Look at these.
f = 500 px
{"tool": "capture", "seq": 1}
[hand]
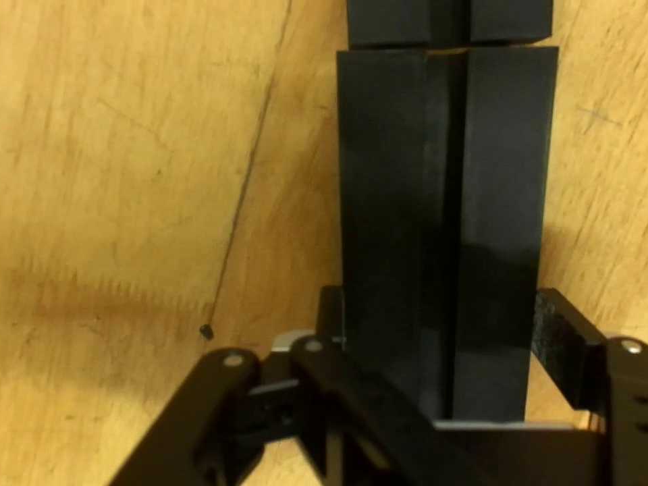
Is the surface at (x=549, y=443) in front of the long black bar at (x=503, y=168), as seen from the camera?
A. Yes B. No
A.
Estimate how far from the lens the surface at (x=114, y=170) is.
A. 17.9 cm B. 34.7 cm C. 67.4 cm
A.
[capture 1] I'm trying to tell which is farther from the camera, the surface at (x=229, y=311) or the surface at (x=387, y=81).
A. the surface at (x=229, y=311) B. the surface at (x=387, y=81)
A.
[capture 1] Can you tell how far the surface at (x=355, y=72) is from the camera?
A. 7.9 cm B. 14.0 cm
B.
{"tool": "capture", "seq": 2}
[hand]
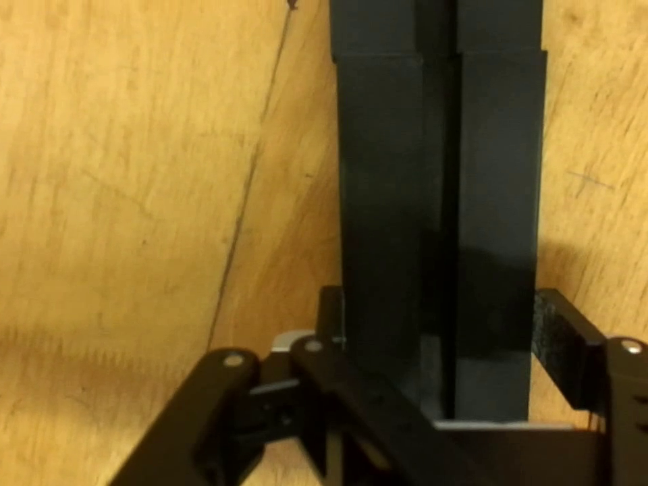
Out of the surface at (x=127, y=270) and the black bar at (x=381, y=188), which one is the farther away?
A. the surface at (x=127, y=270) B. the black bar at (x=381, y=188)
A.
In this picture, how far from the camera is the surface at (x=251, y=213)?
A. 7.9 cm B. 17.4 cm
B.
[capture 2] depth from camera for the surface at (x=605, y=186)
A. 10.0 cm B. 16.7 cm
B.
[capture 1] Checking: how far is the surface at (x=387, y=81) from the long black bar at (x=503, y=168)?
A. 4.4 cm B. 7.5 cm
A.
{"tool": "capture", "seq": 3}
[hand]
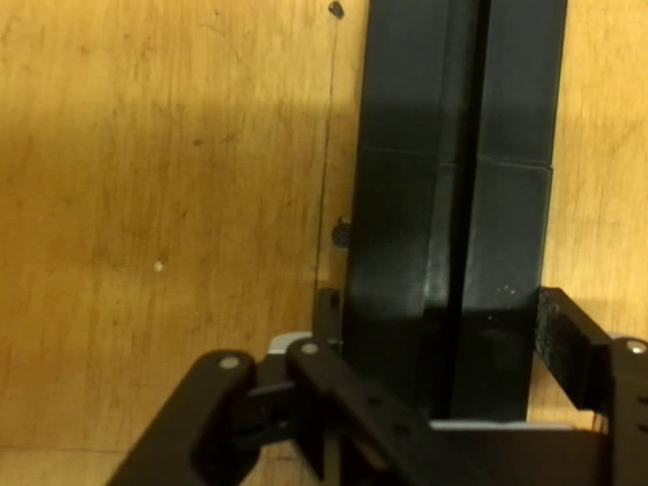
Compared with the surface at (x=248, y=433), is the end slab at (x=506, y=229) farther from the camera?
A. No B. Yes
B.
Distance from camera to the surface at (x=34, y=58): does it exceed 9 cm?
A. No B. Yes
B.
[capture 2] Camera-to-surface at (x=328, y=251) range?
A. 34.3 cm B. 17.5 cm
B.
